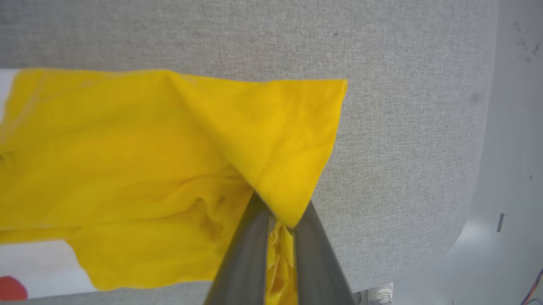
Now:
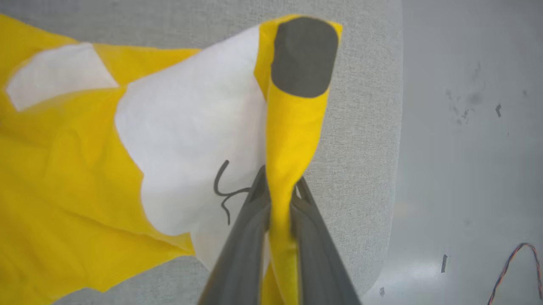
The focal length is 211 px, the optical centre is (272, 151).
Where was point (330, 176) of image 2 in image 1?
[425, 115]
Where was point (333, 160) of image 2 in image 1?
[429, 95]
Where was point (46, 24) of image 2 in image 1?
out of view
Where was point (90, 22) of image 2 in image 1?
out of view
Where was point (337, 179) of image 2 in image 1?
[432, 120]
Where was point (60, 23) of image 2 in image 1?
out of view
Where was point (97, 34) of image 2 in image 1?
out of view
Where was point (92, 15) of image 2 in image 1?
out of view
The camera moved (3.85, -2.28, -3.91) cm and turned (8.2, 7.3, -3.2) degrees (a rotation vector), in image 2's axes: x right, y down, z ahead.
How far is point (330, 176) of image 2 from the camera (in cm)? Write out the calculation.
In image 1: (425, 115)
Lens distortion: small
Corrected for the turn = (425, 115) rotated by (-8.2, -7.3, 3.2) degrees = (387, 154)
Shift in x = 387 - 330 = 57 px
Pixels from centre = 387 - 272 = 115 px
Depth = (focal length * move right - pixels from centre * move ahead) / shift = (211 * 3.85 - 115 * (-3.91)) / 57 = (812.35 - (-449.65)) / 57 = 1262 / 57 = 22.1 cm
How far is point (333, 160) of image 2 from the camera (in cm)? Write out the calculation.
In image 1: (429, 95)
Lens distortion: small
Corrected for the turn = (429, 95) rotated by (-8.2, -7.3, 3.2) degrees = (389, 137)
Shift in x = 389 - 333 = 56 px
Pixels from centre = 389 - 272 = 117 px
Depth = (focal length * move right - pixels from centre * move ahead) / shift = (211 * 3.85 - 117 * (-3.91)) / 56 = (812.35 - (-457.47)) / 56 = 1269.82 / 56 = 22.7 cm
